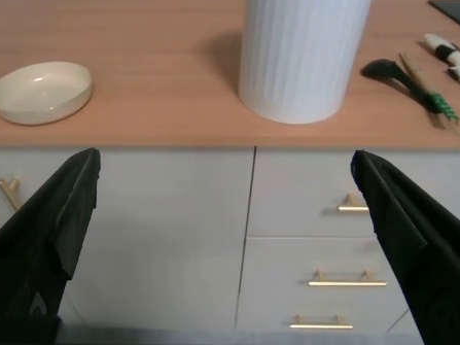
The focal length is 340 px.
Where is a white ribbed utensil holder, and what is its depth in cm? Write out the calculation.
Pixel: (305, 45)
Edge pixels: (242, 46), (355, 55)
Size in pixels = √((355 − 242)² + (55 − 46)²) = 113 px
Actual size ≈ 12.0 cm
Depth = focal length × actual size ÷ size in pixels = 340 × 12.0 ÷ 113 = 36.1 cm
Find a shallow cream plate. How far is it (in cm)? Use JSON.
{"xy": [40, 91], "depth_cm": 43.6}
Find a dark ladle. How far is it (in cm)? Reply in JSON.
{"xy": [387, 72], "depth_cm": 45.9}
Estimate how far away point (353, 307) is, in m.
0.758
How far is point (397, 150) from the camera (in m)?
0.406
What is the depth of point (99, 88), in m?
0.439
